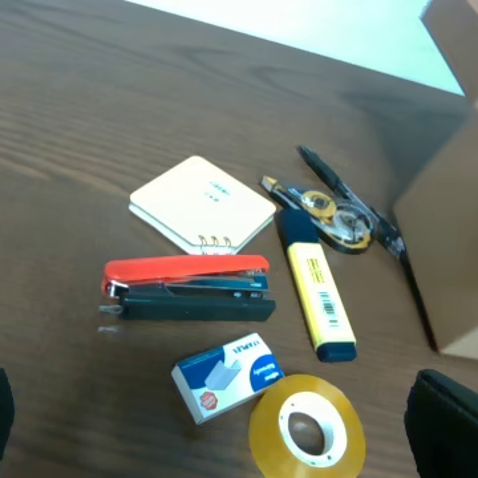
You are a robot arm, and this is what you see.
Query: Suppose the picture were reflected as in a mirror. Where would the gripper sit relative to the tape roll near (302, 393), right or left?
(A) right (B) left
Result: (A)
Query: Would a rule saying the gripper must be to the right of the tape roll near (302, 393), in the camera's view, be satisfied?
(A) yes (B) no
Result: (B)
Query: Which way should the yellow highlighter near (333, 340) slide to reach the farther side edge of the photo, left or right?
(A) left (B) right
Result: (A)
